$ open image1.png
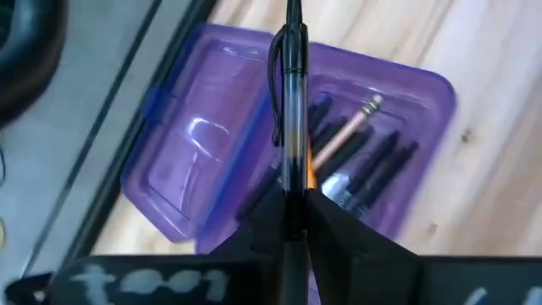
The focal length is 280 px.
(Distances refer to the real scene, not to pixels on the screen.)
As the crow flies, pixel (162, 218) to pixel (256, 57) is 7.5 inches.
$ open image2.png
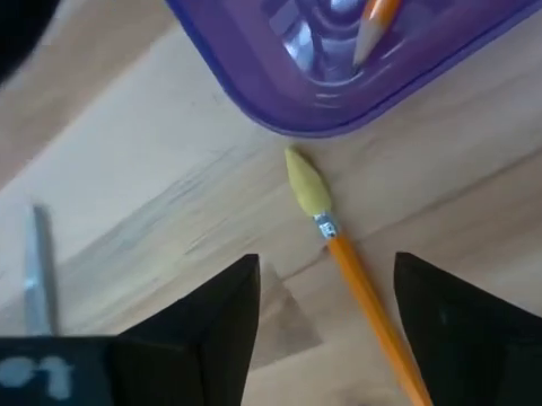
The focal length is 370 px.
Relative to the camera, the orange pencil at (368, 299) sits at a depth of 5.3 inches.
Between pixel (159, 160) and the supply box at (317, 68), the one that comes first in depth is the supply box at (317, 68).
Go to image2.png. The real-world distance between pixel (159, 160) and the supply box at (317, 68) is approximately 2.8 inches.
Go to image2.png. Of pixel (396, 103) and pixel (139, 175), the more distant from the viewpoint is pixel (139, 175).
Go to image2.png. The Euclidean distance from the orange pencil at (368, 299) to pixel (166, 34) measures 4.6 inches.
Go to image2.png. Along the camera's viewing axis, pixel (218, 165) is 5.4 inches out.
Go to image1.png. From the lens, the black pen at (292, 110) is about 3.9 inches away.
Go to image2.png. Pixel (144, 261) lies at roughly 6.5 inches from the camera.
